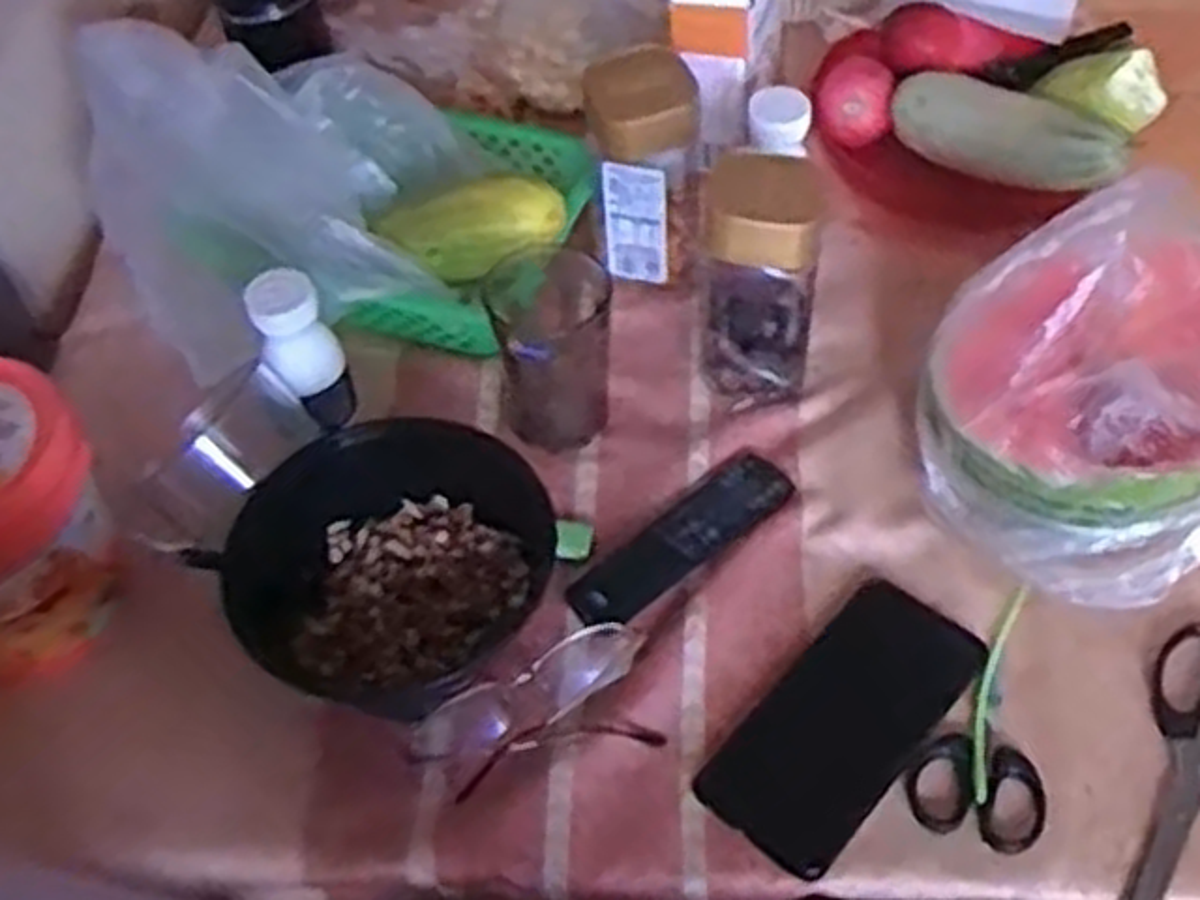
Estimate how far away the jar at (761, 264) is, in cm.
75.2
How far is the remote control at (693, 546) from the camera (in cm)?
71.7
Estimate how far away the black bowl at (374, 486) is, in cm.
68.1
